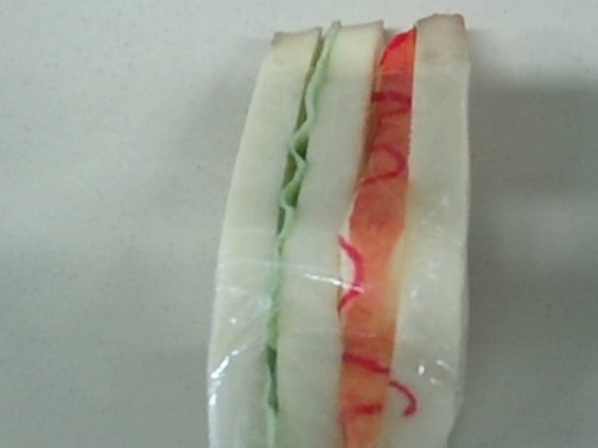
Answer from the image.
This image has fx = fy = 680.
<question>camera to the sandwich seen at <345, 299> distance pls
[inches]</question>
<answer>The sandwich seen at <345, 299> is at a depth of 5.0 inches.</answer>
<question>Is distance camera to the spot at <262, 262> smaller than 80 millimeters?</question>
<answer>No.</answer>
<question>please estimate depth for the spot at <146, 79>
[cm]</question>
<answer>In this image, the depth of the spot at <146, 79> is roughly 18.9 centimeters.</answer>
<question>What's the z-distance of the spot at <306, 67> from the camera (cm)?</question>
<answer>The distance from the camera to the spot at <306, 67> is 15.7 centimeters.</answer>
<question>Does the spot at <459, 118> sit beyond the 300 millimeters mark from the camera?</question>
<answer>No.</answer>
